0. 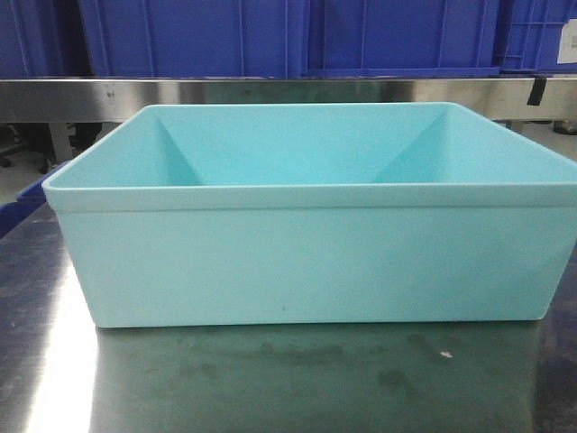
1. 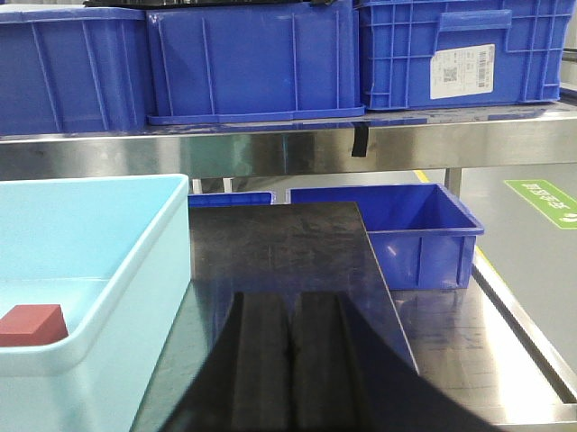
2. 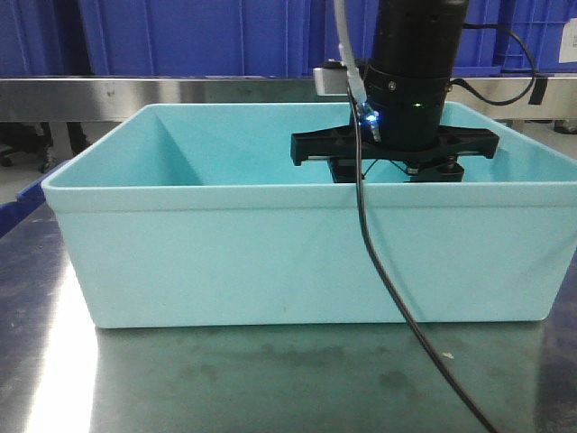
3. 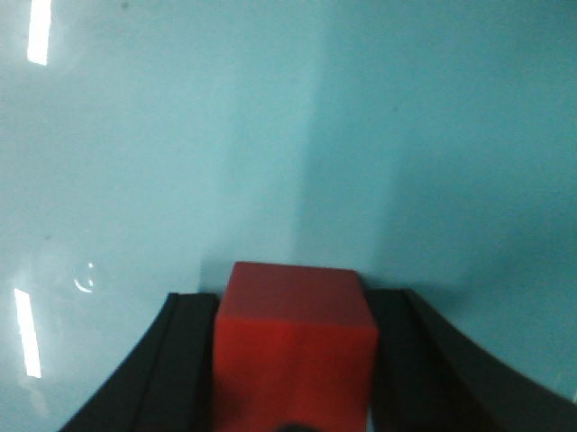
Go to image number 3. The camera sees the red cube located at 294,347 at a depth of 9.5 centimeters.
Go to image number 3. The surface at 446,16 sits 11.6 centimeters from the camera.
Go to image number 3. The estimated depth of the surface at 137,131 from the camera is 12.3 centimeters.
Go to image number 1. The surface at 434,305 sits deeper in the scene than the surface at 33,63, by 44.9 centimeters.
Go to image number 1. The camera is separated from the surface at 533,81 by 68.8 centimeters.
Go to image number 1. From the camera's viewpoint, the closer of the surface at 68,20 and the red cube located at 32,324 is the red cube located at 32,324.
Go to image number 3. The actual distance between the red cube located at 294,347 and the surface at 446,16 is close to 9.0 centimeters.
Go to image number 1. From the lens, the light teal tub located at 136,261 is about 26.6 centimeters away.
